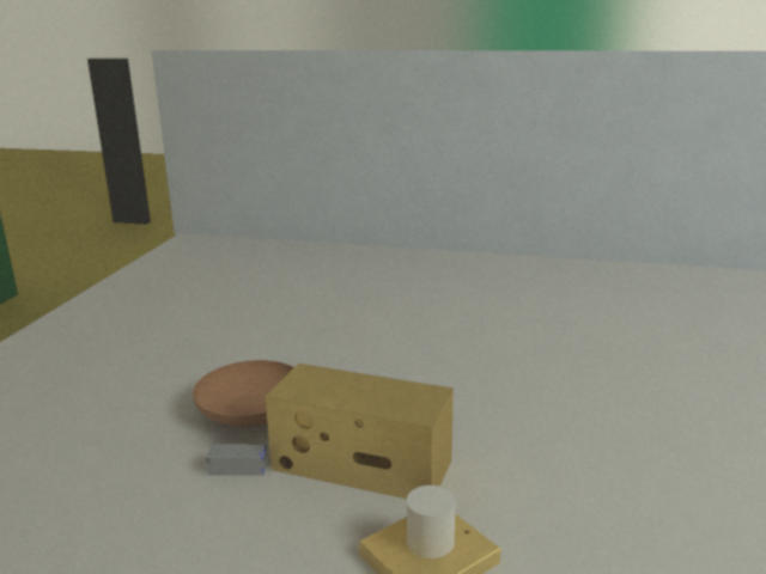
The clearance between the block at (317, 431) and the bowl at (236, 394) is 0.6 in.
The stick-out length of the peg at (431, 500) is 1.6 in.
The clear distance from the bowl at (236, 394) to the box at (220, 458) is 1.5 in.
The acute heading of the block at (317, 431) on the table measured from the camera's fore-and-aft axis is 70°.
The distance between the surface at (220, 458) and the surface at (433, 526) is 9.4 in.
